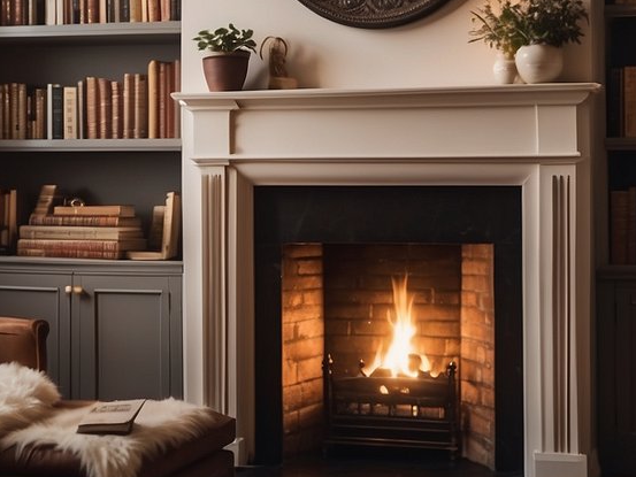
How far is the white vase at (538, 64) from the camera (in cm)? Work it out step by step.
Opposite edges: (514, 63), (563, 63)
Actual size ≈ 17.9 cm
Apparent size = 563 - 514 = 49 px
Focal length ≈ 1190 px
Distance = focal length × actual size / apparent size = 1190 × 17.9 / 49 = 434.7 cm
